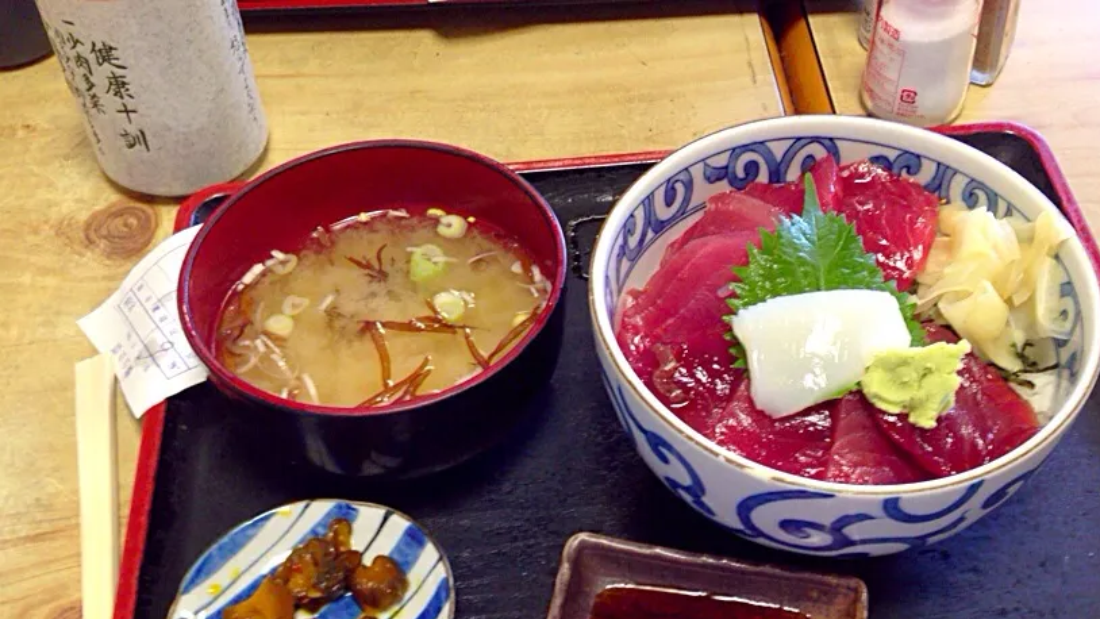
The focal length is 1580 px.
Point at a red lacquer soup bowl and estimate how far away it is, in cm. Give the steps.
Location: (345, 197)
Opposite edges: (226, 203), (531, 400)
Size in the image = sqrt((531 - 226)**2 + (400 - 203)**2) = 363 px
Actual size ~ 11.9 cm
Distance from the camera = focal length * actual size / size in the image = 1580 * 11.9 / 363 = 51.8 cm
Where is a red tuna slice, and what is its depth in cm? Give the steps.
Location: (687, 330)
Opposite edges: (676, 414), (699, 239)
Size in the image = sqrt((699 - 676)**2 + (414 - 239)**2) = 177 px
Actual size ~ 5.3 cm
Distance from the camera = focal length * actual size / size in the image = 1580 * 5.3 / 177 = 47.3 cm
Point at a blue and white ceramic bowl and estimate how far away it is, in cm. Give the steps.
Location: (789, 493)
Opposite edges: (656, 165), (992, 506)
Size in the image = sqrt((992 - 656)**2 + (506 - 165)**2) = 479 px
Actual size ~ 13.9 cm
Distance from the camera = focal length * actual size / size in the image = 1580 * 13.9 / 479 = 45.8 cm
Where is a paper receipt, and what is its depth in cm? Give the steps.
Location: (147, 329)
Opposite edges: (141, 415), (158, 243)
Size in the image = sqrt((158 - 141)**2 + (415 - 243)**2) = 173 px
Actual size ~ 6.0 cm
Distance from the camera = focal length * actual size / size in the image = 1580 * 6.0 / 173 = 54.8 cm
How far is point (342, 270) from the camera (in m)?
0.55
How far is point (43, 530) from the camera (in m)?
0.52
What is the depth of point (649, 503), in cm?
50.3
